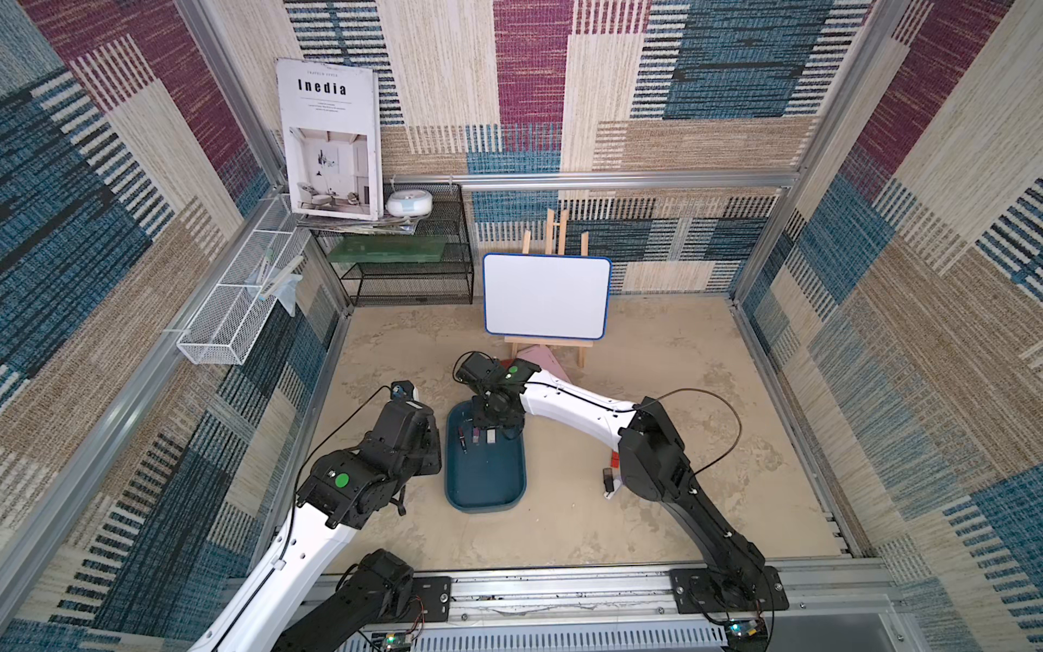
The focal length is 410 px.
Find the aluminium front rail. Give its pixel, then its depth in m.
(533, 612), 0.738 m
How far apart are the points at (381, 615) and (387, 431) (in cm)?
34.2
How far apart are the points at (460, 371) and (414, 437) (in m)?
0.223
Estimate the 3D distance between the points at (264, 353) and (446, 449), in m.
0.447
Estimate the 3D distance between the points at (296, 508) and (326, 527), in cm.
4.4
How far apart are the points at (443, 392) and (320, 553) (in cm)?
60.8
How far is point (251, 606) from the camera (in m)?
0.404
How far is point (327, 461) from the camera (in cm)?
47.8
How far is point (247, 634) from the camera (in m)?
0.394
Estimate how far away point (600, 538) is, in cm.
82.0
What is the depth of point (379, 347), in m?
1.136
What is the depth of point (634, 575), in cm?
78.7
